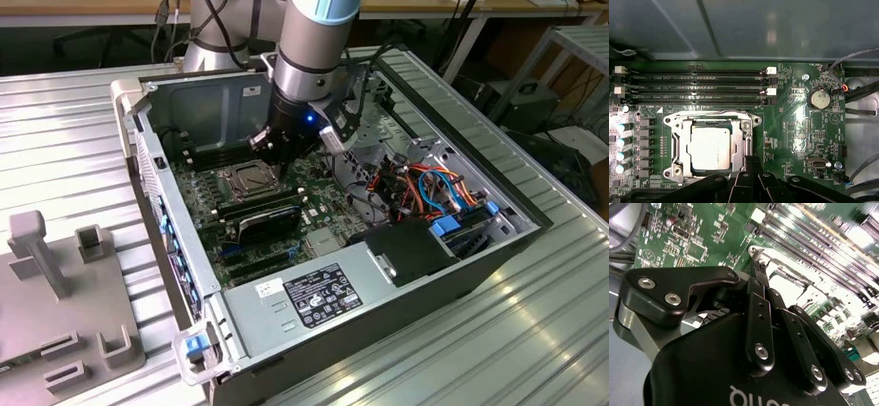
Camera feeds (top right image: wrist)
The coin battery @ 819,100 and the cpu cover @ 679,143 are 15 centimetres apart.
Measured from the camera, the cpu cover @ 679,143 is 17 centimetres away.
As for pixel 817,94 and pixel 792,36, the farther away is pixel 817,94.
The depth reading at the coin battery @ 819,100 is 17 centimetres.
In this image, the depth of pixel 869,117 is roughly 20 centimetres.
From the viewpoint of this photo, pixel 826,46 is 14 centimetres away.
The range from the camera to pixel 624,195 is 16 centimetres.
